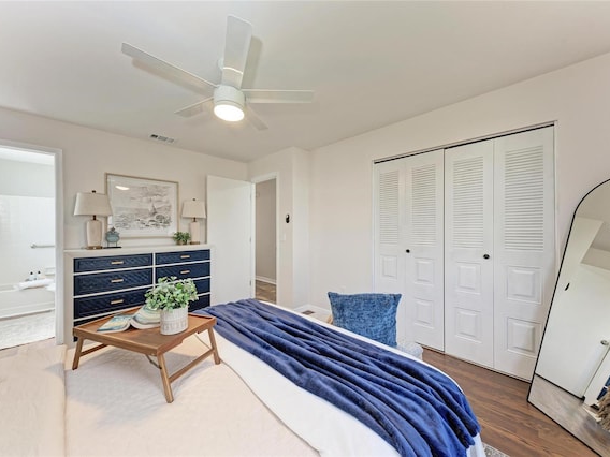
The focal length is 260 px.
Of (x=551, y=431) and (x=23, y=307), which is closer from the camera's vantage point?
(x=551, y=431)

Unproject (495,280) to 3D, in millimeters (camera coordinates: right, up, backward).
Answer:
(1720, -471, -2336)

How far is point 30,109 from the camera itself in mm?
2570

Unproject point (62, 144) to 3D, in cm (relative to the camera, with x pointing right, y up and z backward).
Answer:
(-274, 95, -288)

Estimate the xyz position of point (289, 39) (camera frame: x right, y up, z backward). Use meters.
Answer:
(-0.10, 1.22, -1.65)

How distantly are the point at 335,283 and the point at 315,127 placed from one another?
6.89 ft

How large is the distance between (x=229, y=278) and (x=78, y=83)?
290 centimetres

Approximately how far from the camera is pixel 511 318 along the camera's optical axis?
226 centimetres

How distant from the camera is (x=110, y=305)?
2.85m

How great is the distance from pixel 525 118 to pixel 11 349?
5.48 m

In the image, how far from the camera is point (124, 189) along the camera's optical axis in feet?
10.9

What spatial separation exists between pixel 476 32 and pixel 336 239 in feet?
8.30

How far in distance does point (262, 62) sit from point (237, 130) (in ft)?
4.64

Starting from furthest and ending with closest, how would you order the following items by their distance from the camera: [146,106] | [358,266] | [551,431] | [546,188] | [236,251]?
[236,251] > [358,266] > [146,106] > [546,188] > [551,431]

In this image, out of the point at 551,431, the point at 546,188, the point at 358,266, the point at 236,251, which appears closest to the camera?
the point at 551,431

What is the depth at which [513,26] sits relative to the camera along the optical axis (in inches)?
62.2

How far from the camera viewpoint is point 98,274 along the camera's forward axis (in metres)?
2.78

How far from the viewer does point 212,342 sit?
1.36m

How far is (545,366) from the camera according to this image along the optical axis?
194 cm

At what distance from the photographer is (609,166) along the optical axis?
6.03 ft

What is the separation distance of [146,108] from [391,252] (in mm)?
3062

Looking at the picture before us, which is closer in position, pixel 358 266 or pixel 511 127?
pixel 511 127

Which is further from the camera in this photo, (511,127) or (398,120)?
(398,120)
